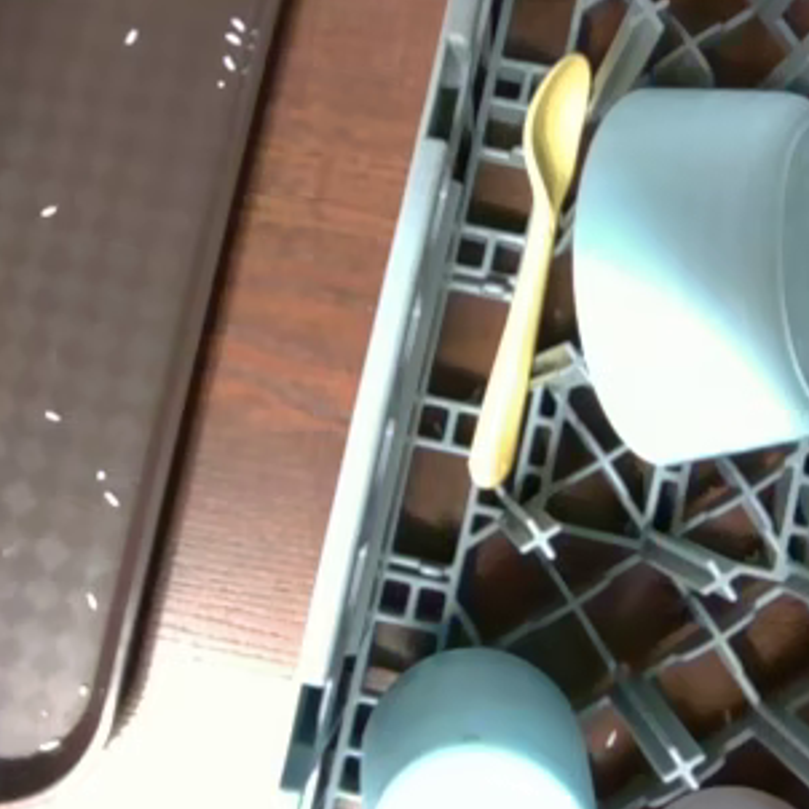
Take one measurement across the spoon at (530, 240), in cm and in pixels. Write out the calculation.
Real span ~ 15.7 cm
Edges: (482, 486), (567, 58)
Span in pixels = sqrt((567 - 482)**2 + (486 - 58)**2) = 436 px
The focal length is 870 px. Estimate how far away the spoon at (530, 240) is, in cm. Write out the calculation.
Distance = focal length * real span / span in pixels = 870 * 15.7 / 436 = 31.3 cm
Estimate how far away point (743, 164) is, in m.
0.225
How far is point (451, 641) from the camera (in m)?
0.328
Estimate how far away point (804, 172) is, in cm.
23.1
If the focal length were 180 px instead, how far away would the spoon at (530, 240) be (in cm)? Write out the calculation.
Distance = focal length * real span / span in pixels = 180 * 15.7 / 436 = 6.5 cm
